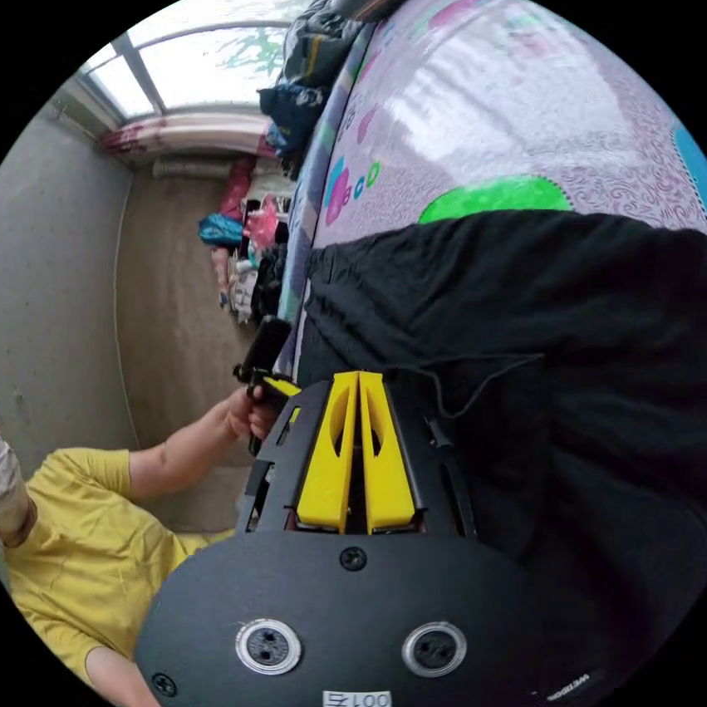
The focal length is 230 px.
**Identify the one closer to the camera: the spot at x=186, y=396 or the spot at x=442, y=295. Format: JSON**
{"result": "spot at x=442, y=295"}

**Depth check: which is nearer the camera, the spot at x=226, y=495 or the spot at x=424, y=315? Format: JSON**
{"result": "spot at x=424, y=315"}

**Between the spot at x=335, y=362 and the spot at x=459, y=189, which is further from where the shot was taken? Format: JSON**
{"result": "spot at x=335, y=362"}

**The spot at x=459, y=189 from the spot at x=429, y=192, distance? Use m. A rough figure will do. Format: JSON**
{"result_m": 0.04}

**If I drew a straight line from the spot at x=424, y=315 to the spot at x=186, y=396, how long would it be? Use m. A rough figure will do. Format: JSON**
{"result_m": 3.28}

